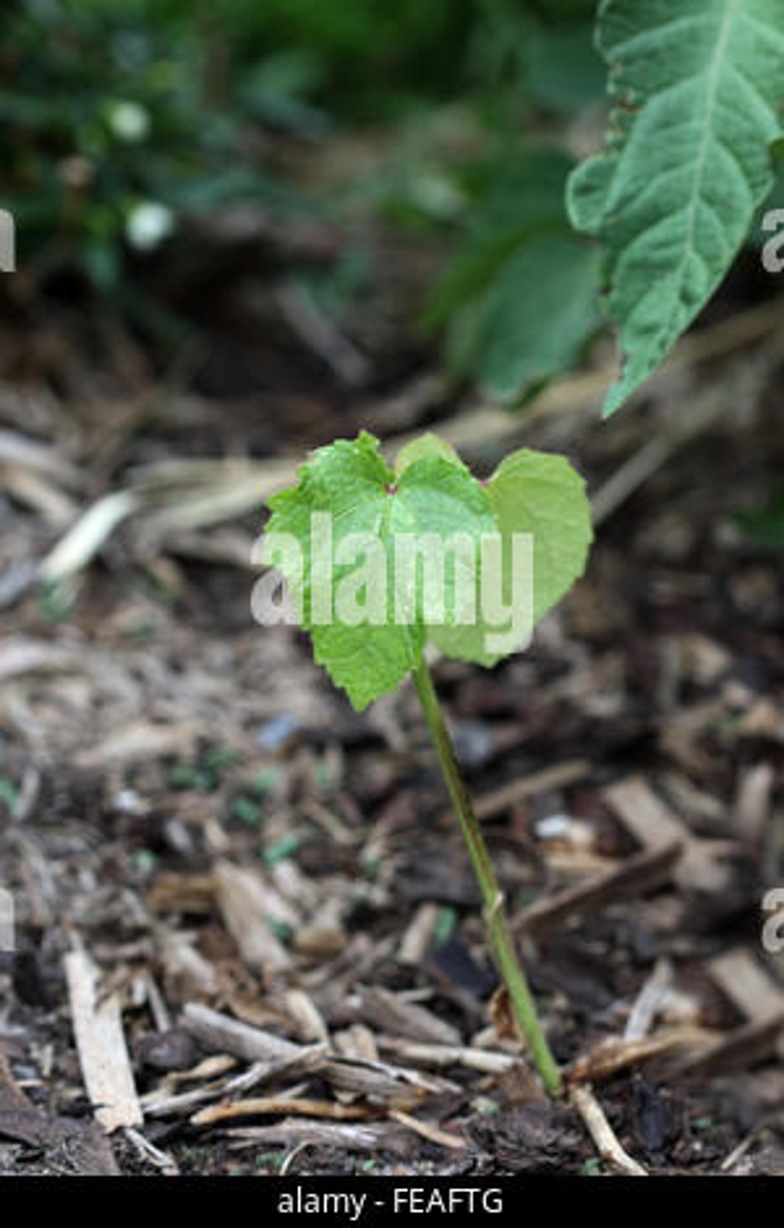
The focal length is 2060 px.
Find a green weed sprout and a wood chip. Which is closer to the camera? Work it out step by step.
Green weed sprout: pixel (429, 591), depth ≈ 28.8 cm
Wood chip: pixel (330, 1069), depth ≈ 34.7 cm
Depths: 28.8 < 34.7
Closer: green weed sprout
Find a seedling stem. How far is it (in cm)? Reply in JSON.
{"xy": [487, 889], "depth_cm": 32.7}
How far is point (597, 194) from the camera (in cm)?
34.0
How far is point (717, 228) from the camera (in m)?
0.333
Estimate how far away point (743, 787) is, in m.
0.446
